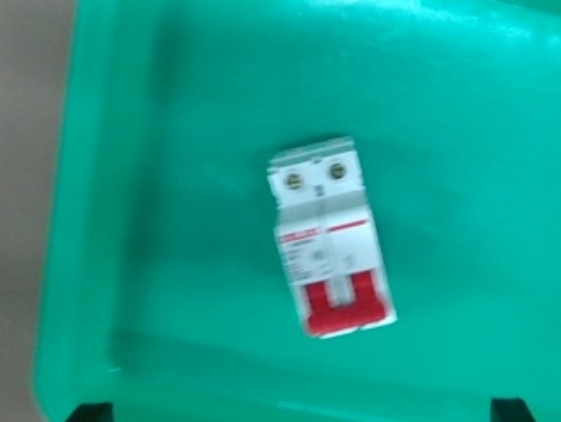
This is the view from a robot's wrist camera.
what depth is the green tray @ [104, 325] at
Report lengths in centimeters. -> Roughly 33.4 cm
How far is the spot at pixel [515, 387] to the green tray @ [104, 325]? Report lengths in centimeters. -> Roughly 20.9 cm
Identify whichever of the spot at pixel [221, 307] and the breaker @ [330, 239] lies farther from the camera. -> The spot at pixel [221, 307]
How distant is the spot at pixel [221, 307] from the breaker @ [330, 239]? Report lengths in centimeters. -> Roughly 9.5 cm
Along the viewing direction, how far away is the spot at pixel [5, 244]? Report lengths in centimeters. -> Roughly 33.0 cm
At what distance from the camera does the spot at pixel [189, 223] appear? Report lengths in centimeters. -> Roughly 31.7 cm
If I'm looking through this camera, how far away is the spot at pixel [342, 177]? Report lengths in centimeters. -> Roughly 27.1 cm
